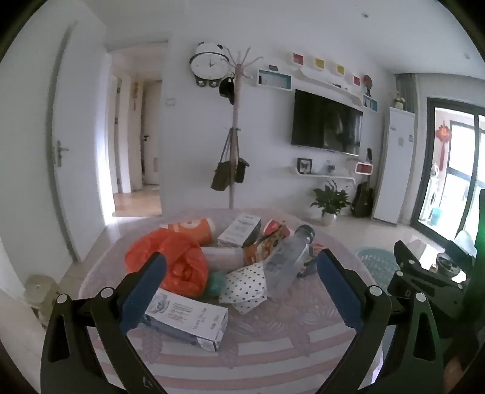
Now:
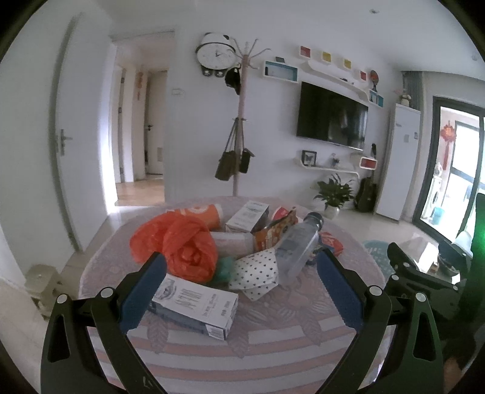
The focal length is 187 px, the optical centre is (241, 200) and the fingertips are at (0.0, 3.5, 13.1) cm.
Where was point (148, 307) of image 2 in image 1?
[142, 319]
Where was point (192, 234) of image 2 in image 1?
[182, 251]
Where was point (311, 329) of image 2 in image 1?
[300, 341]
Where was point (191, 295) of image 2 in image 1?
[182, 309]
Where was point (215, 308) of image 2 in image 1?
[205, 322]
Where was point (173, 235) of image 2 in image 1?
[165, 251]
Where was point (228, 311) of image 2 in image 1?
[217, 324]
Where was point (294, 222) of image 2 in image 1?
[284, 236]
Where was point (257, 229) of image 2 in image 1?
[248, 243]
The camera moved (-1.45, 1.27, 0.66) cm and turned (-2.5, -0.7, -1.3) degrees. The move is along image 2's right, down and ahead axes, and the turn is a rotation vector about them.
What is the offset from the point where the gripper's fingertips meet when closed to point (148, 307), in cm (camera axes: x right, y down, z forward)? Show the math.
Same point in image 1: (142, 319)
Lens distortion: too large to triangulate
Depth by eye ≈ 18.7 cm
Right of the camera ≈ -11.8 cm
Down from the camera ≈ 13.5 cm
Offset = (right, down, depth) - fingertips = (-11.8, 13.5, 18.7) - (0.0, 3.5, 13.1) = (-11.8, 10.0, 5.6) cm
If I closed now, would that point be between the fingertips? no
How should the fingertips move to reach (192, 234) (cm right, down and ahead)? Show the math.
Same point in image 1: (182, 251)
Lens distortion: small
Corrected for the turn = (182, 251) rotated by (2.5, 0.7, 1.3) degrees = (184, 241)
Shift in x = 184 - 192 = -8 px, too small to triangulate
Depth by eye ≈ 26.6 cm
Right of the camera ≈ -7.3 cm
Down from the camera ≈ 5.0 cm
Offset = (right, down, depth) - fingertips = (-7.3, 5.0, 26.6) - (0.0, 3.5, 13.1) = (-7.3, 1.5, 13.5) cm
If I closed now, would that point be between the fingertips? no
